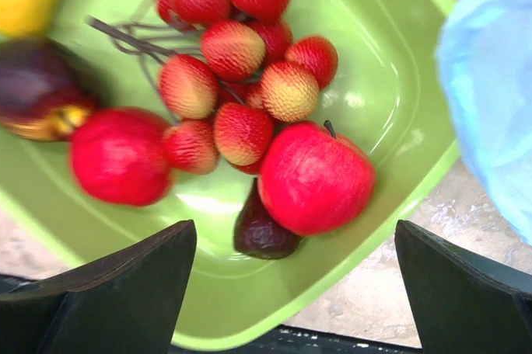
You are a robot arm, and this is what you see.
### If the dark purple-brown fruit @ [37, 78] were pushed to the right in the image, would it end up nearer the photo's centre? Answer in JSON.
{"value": "yes"}

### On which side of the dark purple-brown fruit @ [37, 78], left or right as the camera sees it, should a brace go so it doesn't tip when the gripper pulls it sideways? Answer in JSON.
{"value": "right"}

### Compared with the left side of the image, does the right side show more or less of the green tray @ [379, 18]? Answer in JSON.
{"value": "more"}

